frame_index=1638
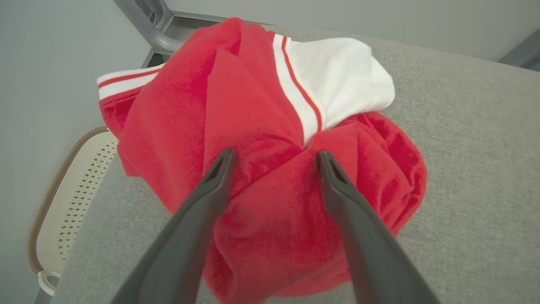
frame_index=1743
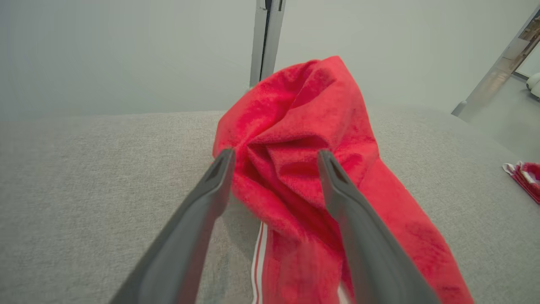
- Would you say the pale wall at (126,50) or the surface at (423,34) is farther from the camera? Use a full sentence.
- Between the surface at (423,34) and the pale wall at (126,50), the one that lies farther from the camera is the surface at (423,34).
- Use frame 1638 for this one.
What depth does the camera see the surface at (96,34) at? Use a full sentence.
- From where the picture was taken, the surface at (96,34) is about 17.3 inches away.
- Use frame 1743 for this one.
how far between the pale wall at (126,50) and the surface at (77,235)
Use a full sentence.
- The real-world distance between the pale wall at (126,50) and the surface at (77,235) is approximately 20.4 inches.
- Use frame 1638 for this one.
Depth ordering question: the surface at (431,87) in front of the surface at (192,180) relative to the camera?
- no
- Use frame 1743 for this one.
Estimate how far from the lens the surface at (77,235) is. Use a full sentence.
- The camera is separated from the surface at (77,235) by 6.3 inches.
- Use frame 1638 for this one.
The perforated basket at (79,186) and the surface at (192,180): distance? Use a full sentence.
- The segment joining the perforated basket at (79,186) and the surface at (192,180) has a length of 20.4 inches.
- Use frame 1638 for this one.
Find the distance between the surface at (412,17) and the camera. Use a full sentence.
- In camera coordinates, the surface at (412,17) has a depth of 17.7 inches.
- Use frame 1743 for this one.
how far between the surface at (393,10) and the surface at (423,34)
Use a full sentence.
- Taking depth into account, the surface at (393,10) and the surface at (423,34) are 6.7 inches apart.
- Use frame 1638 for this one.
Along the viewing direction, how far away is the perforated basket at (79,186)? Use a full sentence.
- The z-distance from the camera to the perforated basket at (79,186) is 17.7 inches.
